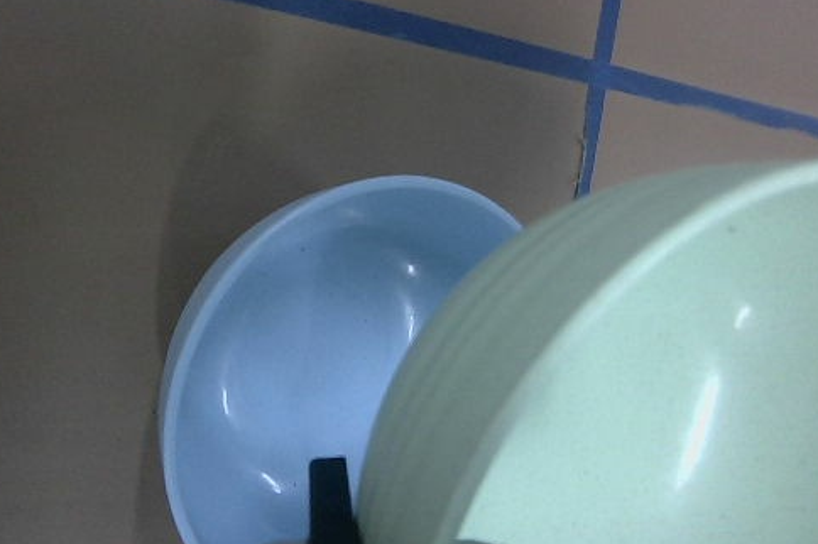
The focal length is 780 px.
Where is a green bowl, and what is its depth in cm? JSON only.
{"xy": [638, 396], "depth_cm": 16.0}
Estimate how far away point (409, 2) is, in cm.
27.2
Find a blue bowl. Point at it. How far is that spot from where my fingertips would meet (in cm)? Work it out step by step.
Where the fingertips would meet: pixel (364, 508), depth ~ 16.0 cm
Blue bowl: pixel (299, 379), depth ~ 26.3 cm
Forward = object depth - fingertip depth = 26.3 - 16.0 = 10.3 cm
Right of the fingertips ~ -1.4 cm
Down from the fingertips ~ -0.7 cm
Straight-line distance = sqrt(forward**2 + right**2 + down**2) = sqrt(10.3**2 + (-1.4)**2 + (-0.7)**2) = 10.4 cm
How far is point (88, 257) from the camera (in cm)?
23.5
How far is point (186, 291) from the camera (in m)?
0.25
